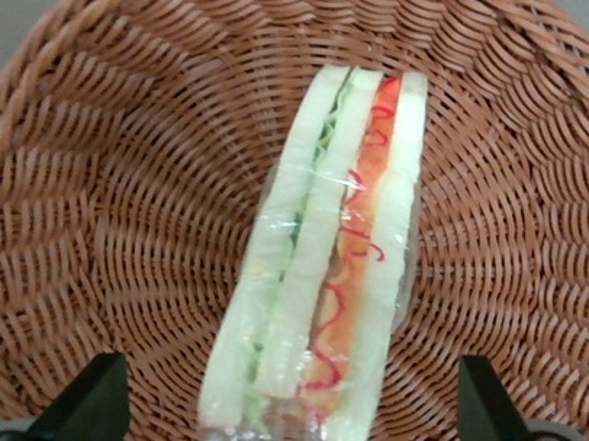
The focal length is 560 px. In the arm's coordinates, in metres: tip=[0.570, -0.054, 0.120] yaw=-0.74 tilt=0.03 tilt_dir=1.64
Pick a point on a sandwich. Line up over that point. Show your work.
Sandwich: at (328, 264)
Spot straight below the gripper: (297, 364)
Gap right in the image ≈ 0.009 m
Gap up in the image ≈ 0.024 m
Image right, in the arm's axes = (cos(yaw), sin(yaw)) = (cos(-0.74), sin(-0.74)) = (0.738, -0.674)
Image up, in the arm's axes = (-sin(yaw), cos(yaw)) = (0.674, 0.738)
Move = gap right × image right + gap up × image up = 0.009 × (0.738, -0.674) + 0.024 × (0.674, 0.738) = (0.023, 0.012) m
Target = tip + move = (0.570, -0.054) + (0.023, 0.012) = (0.593, -0.042) m
Length of the move = √(0.023² + 0.012²) = 0.026 m
Lined up already (within 0.02 m)? 0.026 ≥ 0.02, so no
